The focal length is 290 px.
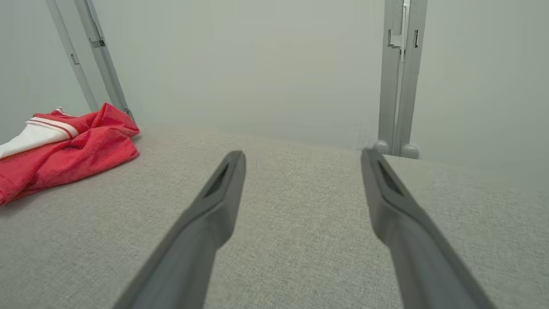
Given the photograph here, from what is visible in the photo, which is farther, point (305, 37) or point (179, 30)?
point (179, 30)

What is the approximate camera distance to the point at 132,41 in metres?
0.97

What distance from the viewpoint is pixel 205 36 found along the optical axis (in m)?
0.81

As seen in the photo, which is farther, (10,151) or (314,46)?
(314,46)

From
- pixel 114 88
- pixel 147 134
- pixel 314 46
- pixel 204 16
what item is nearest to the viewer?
pixel 147 134

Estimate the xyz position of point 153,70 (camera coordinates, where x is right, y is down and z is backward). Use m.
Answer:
(-0.407, -0.286, -0.989)

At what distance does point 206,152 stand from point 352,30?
0.41m

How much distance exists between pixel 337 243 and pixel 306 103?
52.8 centimetres

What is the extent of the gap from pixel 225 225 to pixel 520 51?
2.087 ft

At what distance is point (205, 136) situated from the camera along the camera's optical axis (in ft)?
1.74

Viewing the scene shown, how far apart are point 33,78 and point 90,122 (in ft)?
2.07

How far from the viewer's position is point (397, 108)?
644mm

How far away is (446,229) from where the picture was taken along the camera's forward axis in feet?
0.88

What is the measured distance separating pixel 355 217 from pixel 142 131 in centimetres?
46.7

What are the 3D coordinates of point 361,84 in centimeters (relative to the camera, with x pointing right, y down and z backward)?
(20.5, -16.2, -65.4)

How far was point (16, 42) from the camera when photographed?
0.86 meters

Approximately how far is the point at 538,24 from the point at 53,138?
2.663 ft

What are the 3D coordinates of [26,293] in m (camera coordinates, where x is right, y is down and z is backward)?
(-0.225, 0.126, -0.278)

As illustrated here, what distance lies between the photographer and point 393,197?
0.08 metres

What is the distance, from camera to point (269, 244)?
0.921ft

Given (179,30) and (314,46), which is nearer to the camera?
(314,46)

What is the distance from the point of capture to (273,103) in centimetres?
80.5

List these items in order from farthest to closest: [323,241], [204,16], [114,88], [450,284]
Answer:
[114,88], [204,16], [323,241], [450,284]
